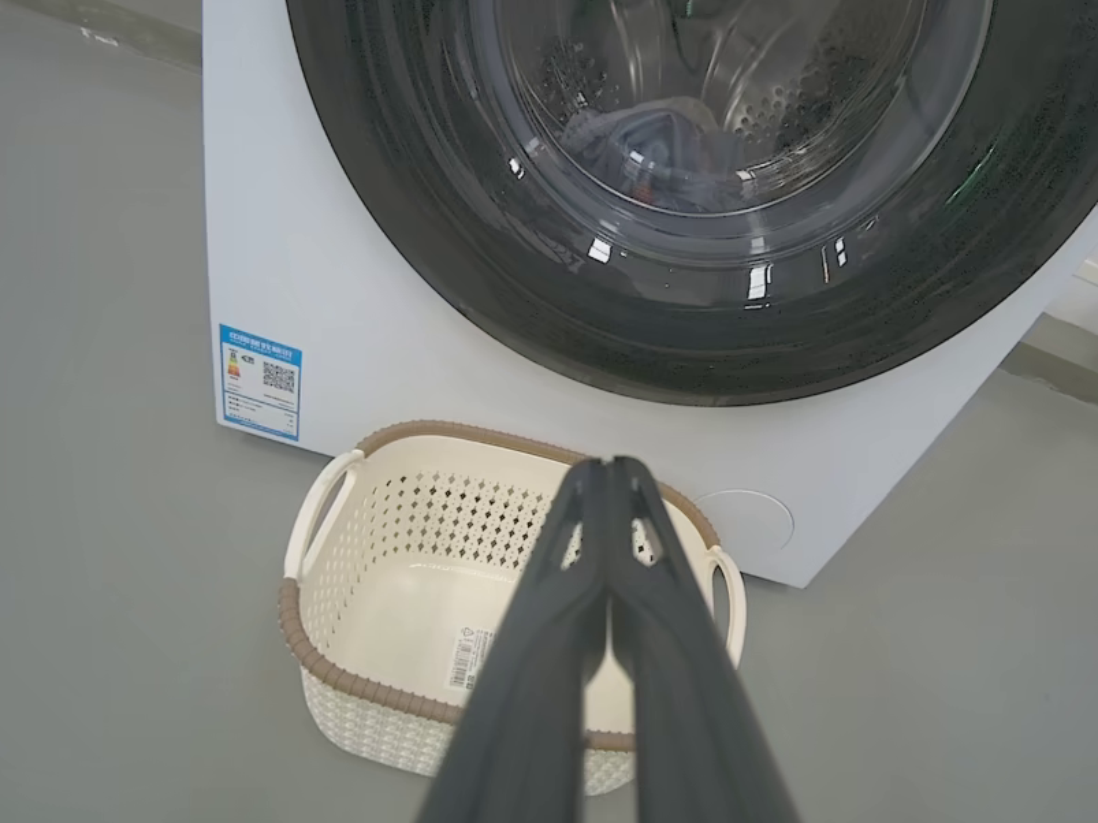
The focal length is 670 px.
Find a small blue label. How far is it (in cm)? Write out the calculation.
Position in the image: (260, 362)
Edge pixels: (222, 381), (299, 384)
Span in the image = sqrt((299 - 222)^2 + (384 - 381)^2) = 77 px
Physical span: about 6.5 cm
Distance from the camera = focal length * physical span / span in the image = 670 * 6.5 / 77 = 56.6 cm
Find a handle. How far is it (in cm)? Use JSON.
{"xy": [350, 458], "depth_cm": 44.0}
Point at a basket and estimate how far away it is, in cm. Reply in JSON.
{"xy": [399, 584], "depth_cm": 52.7}
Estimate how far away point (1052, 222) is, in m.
0.377
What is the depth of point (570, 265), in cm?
42.9
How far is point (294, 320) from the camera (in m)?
0.493
